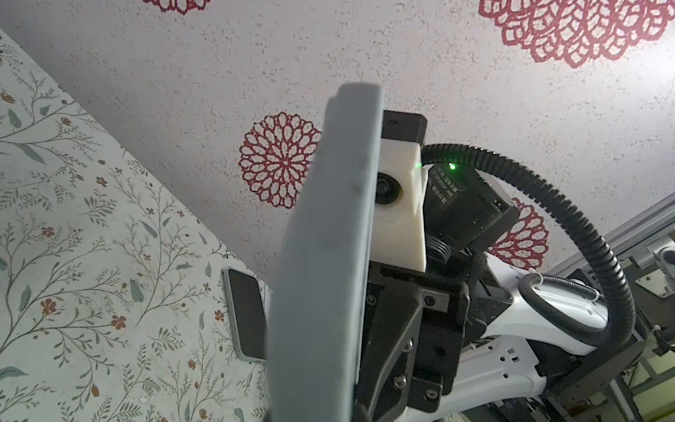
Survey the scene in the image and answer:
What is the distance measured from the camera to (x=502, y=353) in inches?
19.37

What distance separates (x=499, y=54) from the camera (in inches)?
25.44

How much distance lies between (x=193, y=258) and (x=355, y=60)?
15.68 inches

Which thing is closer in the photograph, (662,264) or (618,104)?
(618,104)

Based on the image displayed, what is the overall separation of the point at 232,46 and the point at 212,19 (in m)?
0.048

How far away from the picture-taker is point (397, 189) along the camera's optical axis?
0.188 metres

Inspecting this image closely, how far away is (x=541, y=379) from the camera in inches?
19.06

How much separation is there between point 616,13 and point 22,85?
882 millimetres

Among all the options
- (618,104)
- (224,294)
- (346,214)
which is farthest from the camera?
(618,104)

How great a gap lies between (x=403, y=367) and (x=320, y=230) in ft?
0.555

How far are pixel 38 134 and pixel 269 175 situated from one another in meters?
0.355

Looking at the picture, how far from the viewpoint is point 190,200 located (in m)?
0.753

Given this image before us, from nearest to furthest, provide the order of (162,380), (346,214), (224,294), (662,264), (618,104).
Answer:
(346,214)
(162,380)
(224,294)
(618,104)
(662,264)

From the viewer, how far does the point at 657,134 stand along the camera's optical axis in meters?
0.697

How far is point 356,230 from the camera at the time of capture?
0.063m

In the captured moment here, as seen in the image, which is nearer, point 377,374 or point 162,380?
point 377,374

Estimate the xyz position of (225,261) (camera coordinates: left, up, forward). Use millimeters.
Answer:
(197, -81, 676)

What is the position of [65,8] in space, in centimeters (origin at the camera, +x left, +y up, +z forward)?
(44.7, 31.2, 61.7)

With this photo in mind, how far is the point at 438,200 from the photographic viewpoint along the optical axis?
27.9cm

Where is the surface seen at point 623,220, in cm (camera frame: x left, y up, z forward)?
(-52.1, -1.5, 76.2)

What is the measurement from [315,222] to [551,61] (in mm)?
717

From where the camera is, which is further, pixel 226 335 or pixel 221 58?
pixel 221 58

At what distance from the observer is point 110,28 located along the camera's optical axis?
0.630 metres
